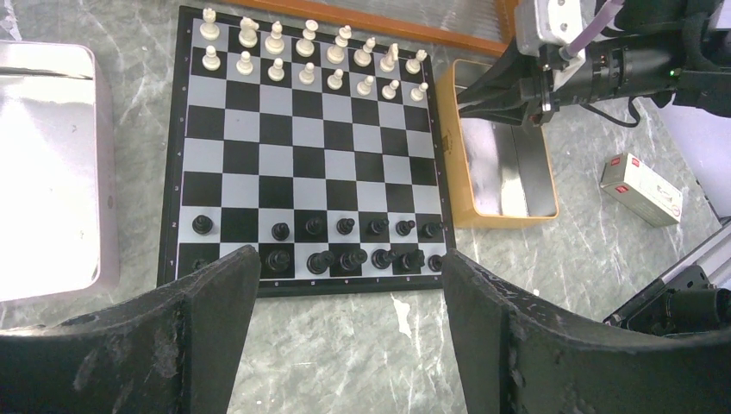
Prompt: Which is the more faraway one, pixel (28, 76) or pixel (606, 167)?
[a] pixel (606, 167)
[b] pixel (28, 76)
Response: [a]

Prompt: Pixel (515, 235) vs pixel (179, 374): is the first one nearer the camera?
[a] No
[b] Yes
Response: [a]

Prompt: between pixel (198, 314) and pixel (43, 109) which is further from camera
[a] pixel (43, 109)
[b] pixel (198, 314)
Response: [a]

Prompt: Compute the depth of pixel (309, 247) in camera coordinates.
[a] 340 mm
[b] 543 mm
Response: [a]

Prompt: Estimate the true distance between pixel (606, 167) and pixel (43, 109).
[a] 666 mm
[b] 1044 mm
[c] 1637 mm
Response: [a]

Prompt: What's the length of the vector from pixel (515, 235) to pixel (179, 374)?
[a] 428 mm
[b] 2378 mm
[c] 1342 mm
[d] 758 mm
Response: [a]

